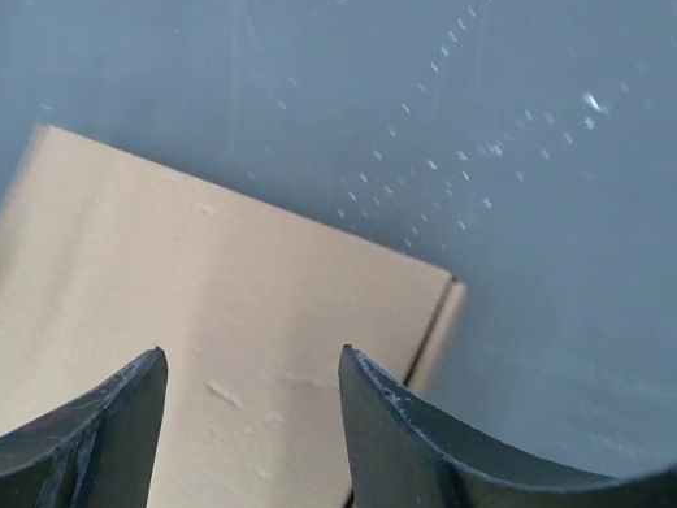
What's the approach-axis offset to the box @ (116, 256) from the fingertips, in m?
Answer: about 0.105 metres
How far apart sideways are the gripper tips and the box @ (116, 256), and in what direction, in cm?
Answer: 7.4 centimetres left
